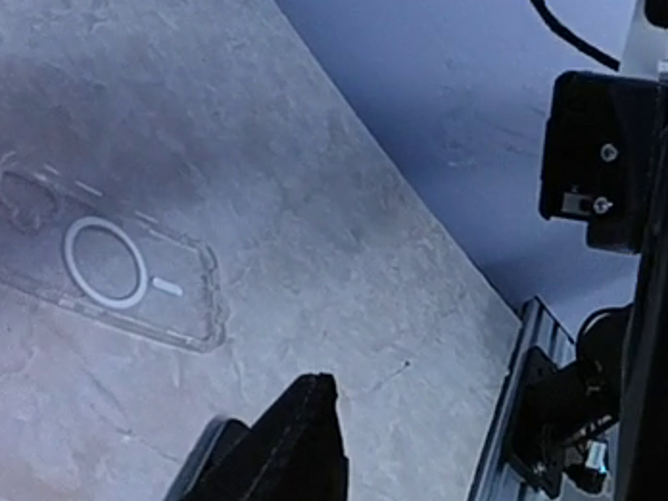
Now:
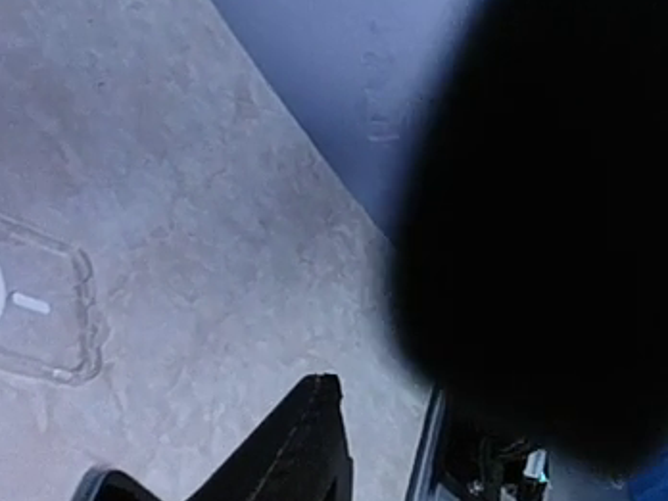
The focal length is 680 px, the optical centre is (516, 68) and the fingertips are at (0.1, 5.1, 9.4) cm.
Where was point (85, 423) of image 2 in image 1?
[210, 382]
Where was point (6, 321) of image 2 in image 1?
[148, 299]
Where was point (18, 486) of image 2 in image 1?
[155, 427]
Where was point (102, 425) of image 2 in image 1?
[224, 385]
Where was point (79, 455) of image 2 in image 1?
[205, 407]
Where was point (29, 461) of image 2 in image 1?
[165, 408]
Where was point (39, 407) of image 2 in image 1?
[173, 368]
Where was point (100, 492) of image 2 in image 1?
[221, 436]
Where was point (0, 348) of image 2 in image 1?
[143, 319]
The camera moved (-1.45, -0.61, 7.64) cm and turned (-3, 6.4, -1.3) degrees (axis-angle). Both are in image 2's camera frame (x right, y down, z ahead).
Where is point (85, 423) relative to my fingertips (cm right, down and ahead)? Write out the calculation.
In image 1: (210, 382)
Lens distortion: too large to triangulate
Depth ~ 23.0 cm
Right of the camera ~ -19.1 cm
Down from the camera ~ 15.7 cm
From the fingertips = (right, down, depth) - fingertips = (-19.1, 15.7, 23.0) - (0.1, 5.1, 9.4) = (-19.2, 10.6, 13.6) cm
Between the fingers? no
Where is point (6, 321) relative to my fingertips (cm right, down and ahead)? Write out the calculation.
In image 1: (148, 299)
Lens distortion: too large to triangulate
Depth ~ 22.5 cm
Right of the camera ~ -22.4 cm
Down from the camera ~ 11.1 cm
From the fingertips = (right, down, depth) - fingertips = (-22.4, 11.1, 22.5) - (0.1, 5.1, 9.4) = (-22.5, 6.0, 13.1) cm
Between the fingers? no
